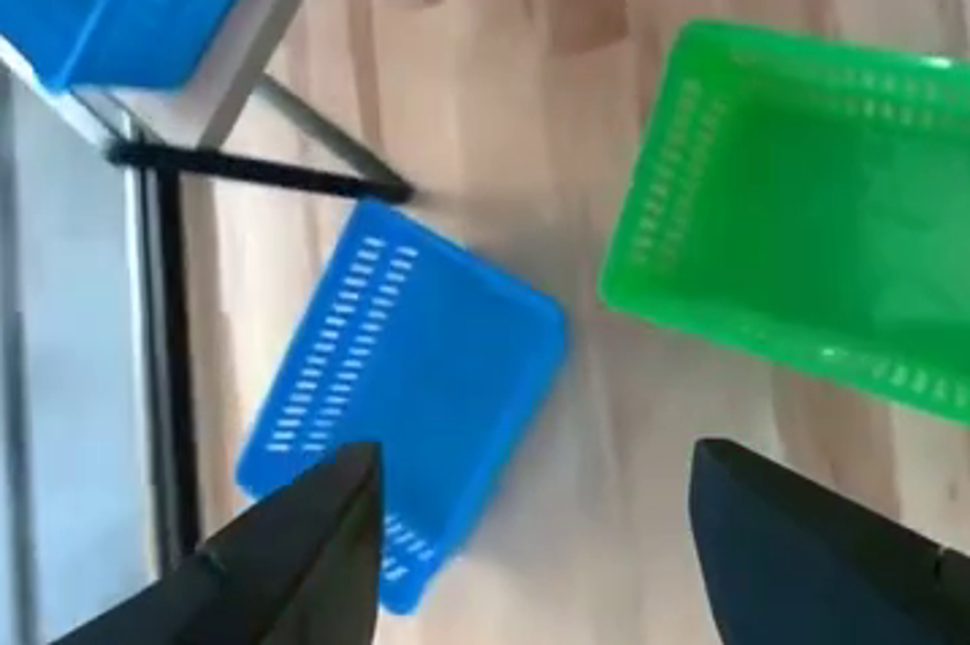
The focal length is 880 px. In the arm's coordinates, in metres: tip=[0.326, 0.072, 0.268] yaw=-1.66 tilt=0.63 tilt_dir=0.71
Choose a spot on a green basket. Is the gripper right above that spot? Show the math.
Green basket: pixel (873, 215)
Where the gripper would land: (821, 422)
Error right in the image ≈ 0.024 m
Error up in the image ≈ 0.081 m
Image right, in the arm's axes = (cos(yaw), sin(yaw)) = (cos(-1.66), sin(-1.66)) = (-0.089, -0.996)
Image up, in the arm's axes = (-sin(yaw), cos(yaw)) = (0.996, -0.089)
Move = error right * image right + error up * image up = 0.024 * (-0.089, -0.996) + 0.081 * (0.996, -0.089) = (0.079, -0.031) m
Target = tip + move = (0.326, 0.072) + (0.079, -0.031) = (0.405, 0.041) m
Length of the move = sqrt(0.079^2 + (-0.031)^2) = 0.085 m
Lined up (within 0.02 m)? 0.085 >= 0.02, so no
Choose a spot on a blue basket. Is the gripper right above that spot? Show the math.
Blue basket: pixel (399, 388)
Where the gripper would land: (821, 422)
Error right in the image ≈ -0.198 m
Error up in the image ≈ 0.015 m
Image right, in the arm's axes = (cos(yaw), sin(yaw)) = (cos(-1.66), sin(-1.66)) = (-0.089, -0.996)
Image up, in the arm's axes = (-sin(yaw), cos(yaw)) = (0.996, -0.089)
Move = error right * image right + error up * image up = -0.198 * (-0.089, -0.996) + 0.015 * (0.996, -0.089) = (0.033, 0.196) m
Target = tip + move = (0.326, 0.072) + (0.033, 0.196) = (0.359, 0.268) m
Length of the move = sqrt(0.033^2 + 0.196^2) = 0.199 m
Lined up (within 0.02 m)? 0.199 >= 0.02, so no
